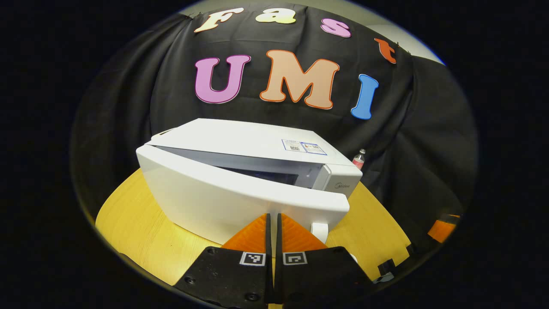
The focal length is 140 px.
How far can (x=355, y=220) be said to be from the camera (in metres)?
0.351

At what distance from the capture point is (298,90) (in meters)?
0.536

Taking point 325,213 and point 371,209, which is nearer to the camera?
point 325,213

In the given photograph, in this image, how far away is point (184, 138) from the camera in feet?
0.662

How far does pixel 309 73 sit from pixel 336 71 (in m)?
0.146

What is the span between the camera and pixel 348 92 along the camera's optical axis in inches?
21.39

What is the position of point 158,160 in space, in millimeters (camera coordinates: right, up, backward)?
(-144, -5, -124)

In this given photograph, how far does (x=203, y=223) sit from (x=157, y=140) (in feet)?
0.575

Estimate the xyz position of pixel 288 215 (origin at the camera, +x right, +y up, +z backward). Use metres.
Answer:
(0.015, -0.070, -0.132)

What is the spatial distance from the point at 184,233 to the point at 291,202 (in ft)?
1.038

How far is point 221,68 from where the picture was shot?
0.499 m

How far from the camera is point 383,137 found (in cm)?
60.9

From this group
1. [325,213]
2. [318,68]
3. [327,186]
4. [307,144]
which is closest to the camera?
[325,213]

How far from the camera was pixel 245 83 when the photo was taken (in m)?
0.533

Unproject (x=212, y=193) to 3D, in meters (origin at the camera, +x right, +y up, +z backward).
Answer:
(-0.067, -0.044, -0.130)

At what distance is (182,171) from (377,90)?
868mm

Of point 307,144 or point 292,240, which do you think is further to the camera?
point 307,144

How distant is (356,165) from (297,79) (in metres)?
0.505

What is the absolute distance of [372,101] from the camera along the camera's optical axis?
0.536 meters

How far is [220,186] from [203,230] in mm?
169

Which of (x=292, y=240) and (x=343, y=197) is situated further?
(x=343, y=197)

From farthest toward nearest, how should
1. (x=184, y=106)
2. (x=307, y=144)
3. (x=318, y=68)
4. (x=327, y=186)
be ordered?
(x=184, y=106) → (x=318, y=68) → (x=307, y=144) → (x=327, y=186)

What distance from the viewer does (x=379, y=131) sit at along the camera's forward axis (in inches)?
23.49
